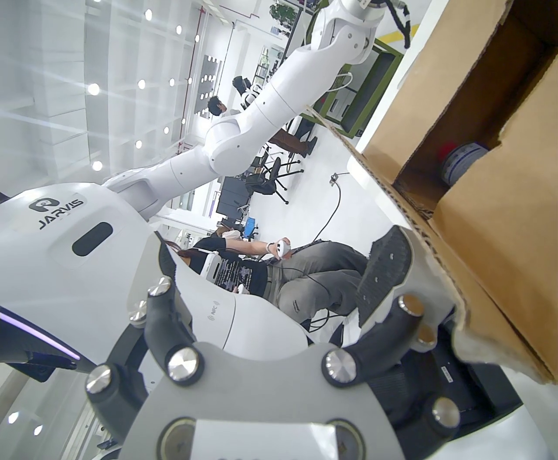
- Could you estimate how far the point at (334, 70) is from the camera, in cm? Roughly is fine. Spell it out.
- Thirty-five centimetres.
- The point at (188, 14) is how far from the camera, in cm? Roughly is fine. Spell it out.
- Four hundred eighty-five centimetres.
- If you measured straight from the point at (262, 191) to the point at (334, 70) with a ruler, what would you get, in cm? Roughly is fine. Spell it out.
- Three hundred nineteen centimetres.
- need distance the point at (409, 76) to the point at (69, 136)
I need it in cm. Roughly is fine. Spell it out.
- Five hundred forty-one centimetres.
- Can you see whether the point at (191, 134) or the point at (66, 250) is farther from the camera?
- The point at (191, 134).
- Looking from the camera, how much further away is the point at (69, 136) than the point at (409, 76), in cm? Roughly is fine. Spell it out.
- Three hundred thirty-five centimetres.
- What depth does the camera see the point at (262, 191) at, in cm? Roughly is fine. Spell it out.
- Three hundred fifty-two centimetres.
